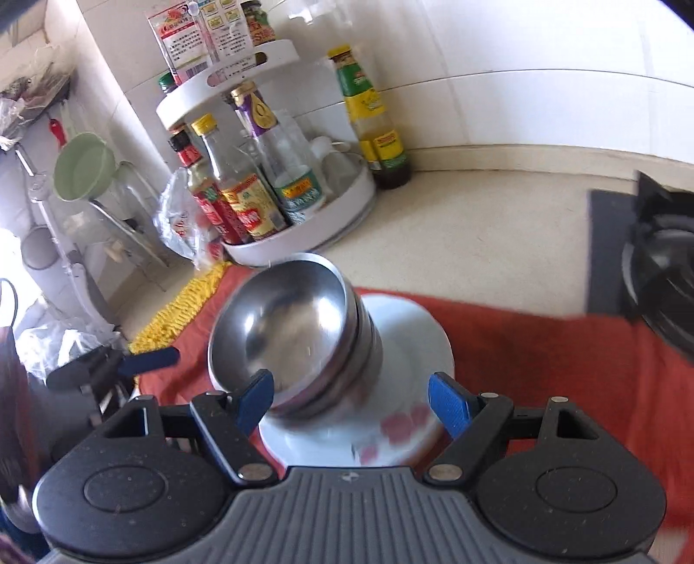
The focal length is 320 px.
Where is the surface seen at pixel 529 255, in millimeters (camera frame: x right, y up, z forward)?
(198, 49, 314)

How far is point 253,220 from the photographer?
0.446 meters

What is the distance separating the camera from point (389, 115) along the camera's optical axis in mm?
471

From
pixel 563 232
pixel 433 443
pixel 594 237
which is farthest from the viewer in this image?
pixel 563 232

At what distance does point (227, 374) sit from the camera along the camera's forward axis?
0.685ft

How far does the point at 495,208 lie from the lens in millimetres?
397

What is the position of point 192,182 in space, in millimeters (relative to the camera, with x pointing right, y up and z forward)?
(-238, 179, 426)

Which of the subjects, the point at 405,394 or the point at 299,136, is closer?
the point at 405,394

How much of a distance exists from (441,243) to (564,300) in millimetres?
174

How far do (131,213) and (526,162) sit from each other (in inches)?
32.02

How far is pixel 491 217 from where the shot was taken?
38.7cm

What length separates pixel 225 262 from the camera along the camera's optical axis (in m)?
0.557

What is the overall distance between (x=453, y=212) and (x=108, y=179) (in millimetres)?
701

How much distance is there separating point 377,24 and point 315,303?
1.562ft

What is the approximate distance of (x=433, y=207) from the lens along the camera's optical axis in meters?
0.454

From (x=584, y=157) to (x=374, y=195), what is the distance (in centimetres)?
35.6

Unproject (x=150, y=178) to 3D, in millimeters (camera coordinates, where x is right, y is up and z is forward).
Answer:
(-411, 253, 543)

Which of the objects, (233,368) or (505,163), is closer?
(233,368)

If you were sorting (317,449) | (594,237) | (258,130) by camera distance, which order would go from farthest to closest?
(258,130) → (594,237) → (317,449)

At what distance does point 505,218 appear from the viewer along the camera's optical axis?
1.230 feet

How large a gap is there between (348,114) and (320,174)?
0.118 metres

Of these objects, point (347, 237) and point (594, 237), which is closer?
point (594, 237)

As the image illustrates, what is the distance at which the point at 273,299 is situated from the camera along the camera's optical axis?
238 millimetres
